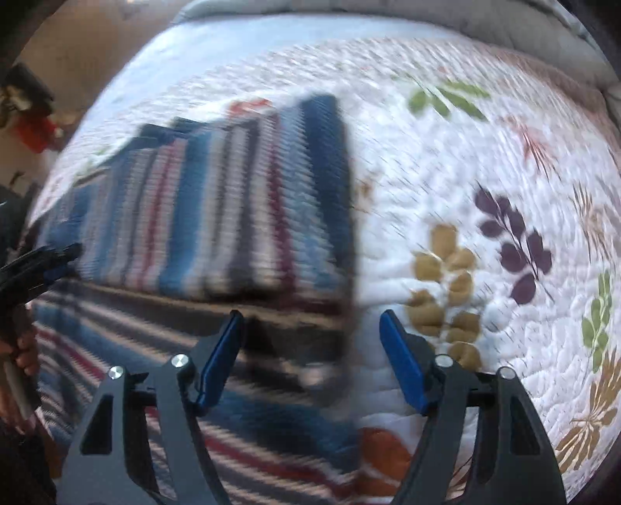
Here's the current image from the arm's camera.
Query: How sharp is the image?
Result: Somewhat soft and blurry
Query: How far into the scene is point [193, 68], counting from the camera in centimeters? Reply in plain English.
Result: The depth at point [193, 68] is 37.1 cm.
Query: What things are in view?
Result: Striped knit fabric, leaf-patterned quilt, gripper jaws, part of a hand
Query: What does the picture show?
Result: A black and blue gripper is over a partly folded striped knit item lying on a white quilt with a leaf pattern.
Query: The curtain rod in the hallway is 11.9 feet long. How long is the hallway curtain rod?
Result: 11.9 feet
